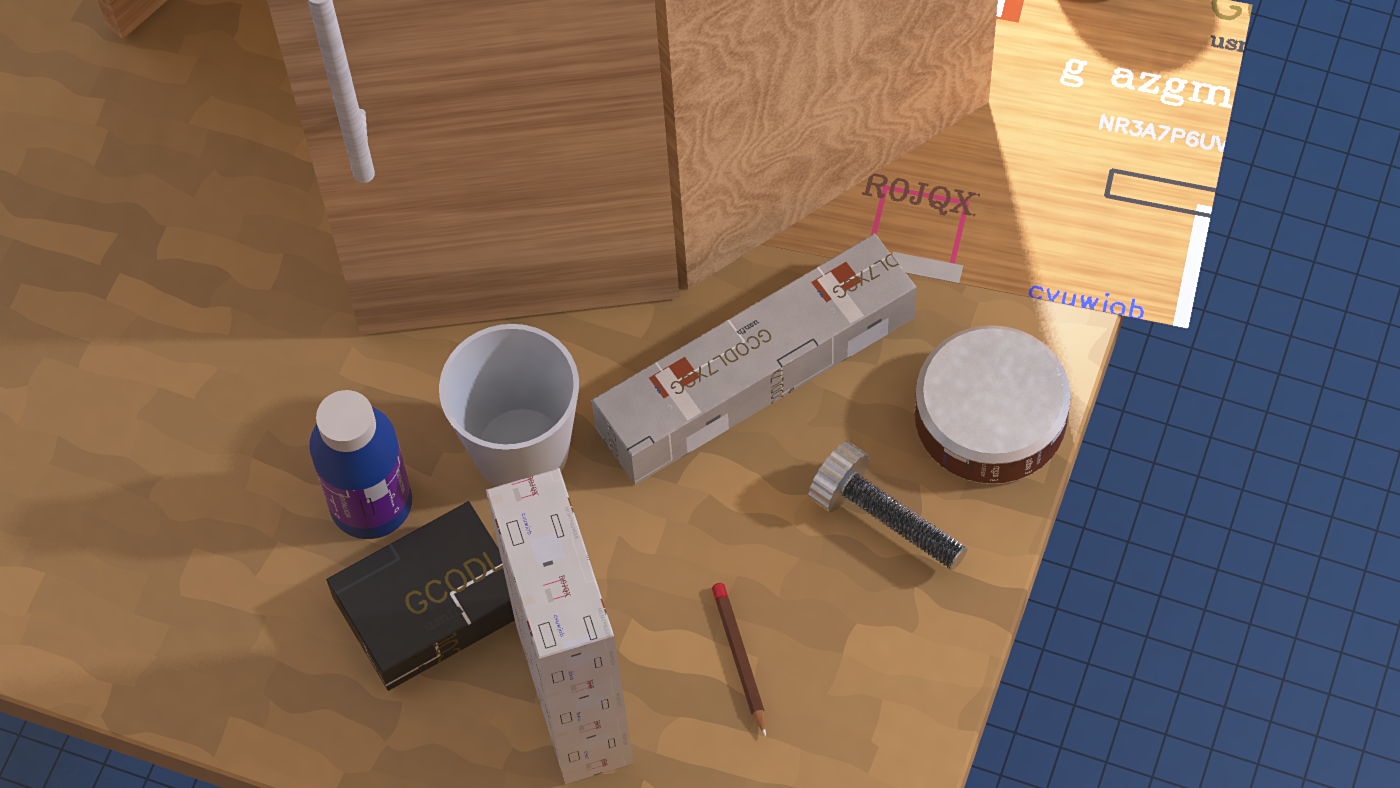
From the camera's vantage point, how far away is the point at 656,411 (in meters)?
1.74

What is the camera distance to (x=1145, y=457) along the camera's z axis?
2621mm

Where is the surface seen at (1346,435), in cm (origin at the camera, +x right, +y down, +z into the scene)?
(53.4, 3.4, 262.3)

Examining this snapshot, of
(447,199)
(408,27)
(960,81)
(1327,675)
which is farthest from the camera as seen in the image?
(1327,675)

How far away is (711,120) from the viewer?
5.509ft

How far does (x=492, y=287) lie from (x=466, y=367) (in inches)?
2.60

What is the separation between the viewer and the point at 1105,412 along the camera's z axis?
264.0 cm

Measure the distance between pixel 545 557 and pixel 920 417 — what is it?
0.28m

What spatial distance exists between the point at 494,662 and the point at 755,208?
29.6cm

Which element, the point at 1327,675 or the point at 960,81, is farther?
the point at 1327,675

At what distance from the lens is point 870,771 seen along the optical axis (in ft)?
5.54

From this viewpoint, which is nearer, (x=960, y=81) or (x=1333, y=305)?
(x=960, y=81)

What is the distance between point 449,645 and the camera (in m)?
1.71

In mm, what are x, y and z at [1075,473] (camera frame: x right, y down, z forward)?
(309, 66, 2616)

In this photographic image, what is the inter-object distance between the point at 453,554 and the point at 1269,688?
1008 mm

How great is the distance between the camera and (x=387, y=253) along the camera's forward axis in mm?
1732

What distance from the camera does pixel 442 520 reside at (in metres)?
1.73

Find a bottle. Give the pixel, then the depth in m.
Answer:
(360, 466), 1.685 m
